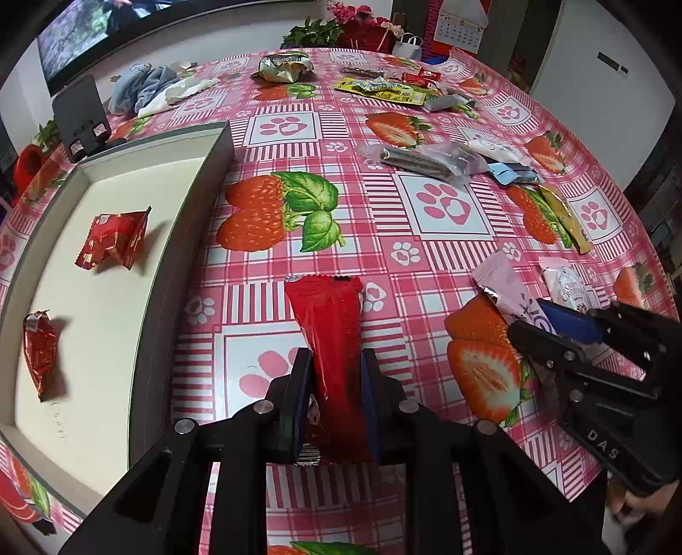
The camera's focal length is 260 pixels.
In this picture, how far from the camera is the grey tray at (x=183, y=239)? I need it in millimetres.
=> 130 mm
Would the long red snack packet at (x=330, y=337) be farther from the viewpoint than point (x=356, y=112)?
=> no
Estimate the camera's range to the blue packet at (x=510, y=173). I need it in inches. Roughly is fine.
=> 8 in
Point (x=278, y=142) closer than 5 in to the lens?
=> no
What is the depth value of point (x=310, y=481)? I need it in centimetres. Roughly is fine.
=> 10 cm
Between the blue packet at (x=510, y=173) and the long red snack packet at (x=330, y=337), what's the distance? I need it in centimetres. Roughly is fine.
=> 25 cm
